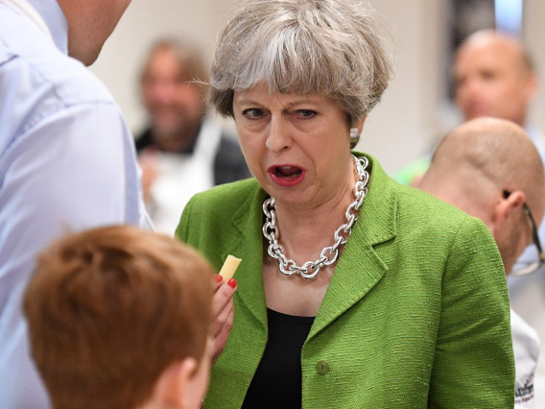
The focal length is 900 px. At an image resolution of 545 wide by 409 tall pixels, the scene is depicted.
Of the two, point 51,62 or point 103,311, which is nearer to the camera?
point 103,311

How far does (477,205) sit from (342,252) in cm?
45

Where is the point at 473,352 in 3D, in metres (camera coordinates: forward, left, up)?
(1.88, -0.42, -0.31)

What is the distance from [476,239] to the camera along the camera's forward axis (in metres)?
1.90

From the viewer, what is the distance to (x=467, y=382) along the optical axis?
188 centimetres

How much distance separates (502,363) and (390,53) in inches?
29.3

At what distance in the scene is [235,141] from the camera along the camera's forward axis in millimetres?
4462

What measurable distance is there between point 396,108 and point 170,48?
3.76 metres

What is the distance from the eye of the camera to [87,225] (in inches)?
54.9

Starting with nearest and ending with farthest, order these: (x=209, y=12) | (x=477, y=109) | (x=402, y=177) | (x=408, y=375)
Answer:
(x=408, y=375)
(x=402, y=177)
(x=477, y=109)
(x=209, y=12)

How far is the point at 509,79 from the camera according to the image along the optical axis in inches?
165

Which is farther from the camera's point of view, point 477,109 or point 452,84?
point 452,84

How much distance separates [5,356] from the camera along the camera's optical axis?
138 centimetres

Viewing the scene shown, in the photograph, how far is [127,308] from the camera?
3.88ft

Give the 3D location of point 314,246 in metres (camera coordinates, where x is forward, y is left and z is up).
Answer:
(2.06, -0.10, -0.10)

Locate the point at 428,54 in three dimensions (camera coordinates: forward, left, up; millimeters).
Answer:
(8223, -1433, 1380)

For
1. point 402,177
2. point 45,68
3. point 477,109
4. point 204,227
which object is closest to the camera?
point 45,68

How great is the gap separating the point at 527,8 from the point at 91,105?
8.17m

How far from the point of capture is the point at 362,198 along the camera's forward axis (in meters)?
2.07

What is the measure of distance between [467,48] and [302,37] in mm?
2626

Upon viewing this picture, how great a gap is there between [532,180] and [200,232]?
88 centimetres

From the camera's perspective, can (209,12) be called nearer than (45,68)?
No

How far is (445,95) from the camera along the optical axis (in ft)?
27.4
